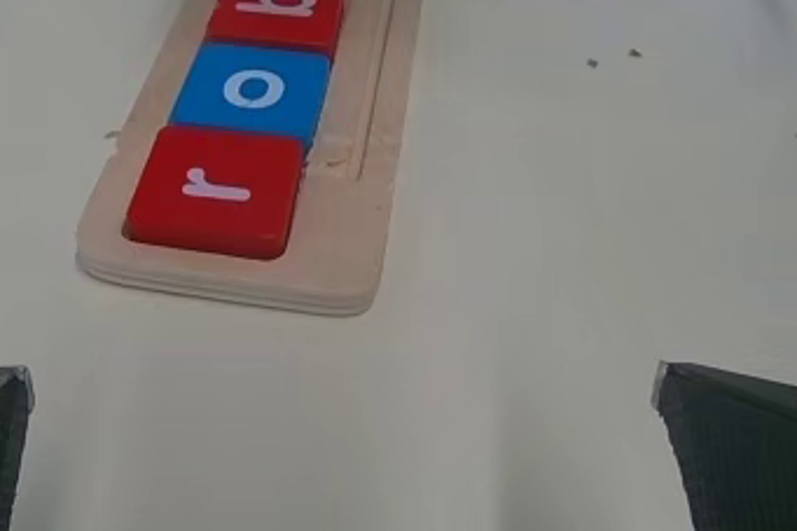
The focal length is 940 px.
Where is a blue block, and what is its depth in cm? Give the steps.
Pixel: (241, 87)
Endpoints: (188, 77), (321, 103)
Size in the image = √((321 − 188)² + (103 − 77)²) = 136 px
Physical size ≈ 3.5 cm
Depth = focal length × physical size / size in the image = 940 × 3.5 / 136 = 24.2 cm
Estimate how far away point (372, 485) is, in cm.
17.7
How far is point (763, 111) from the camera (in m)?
0.26
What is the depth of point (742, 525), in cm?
8.8
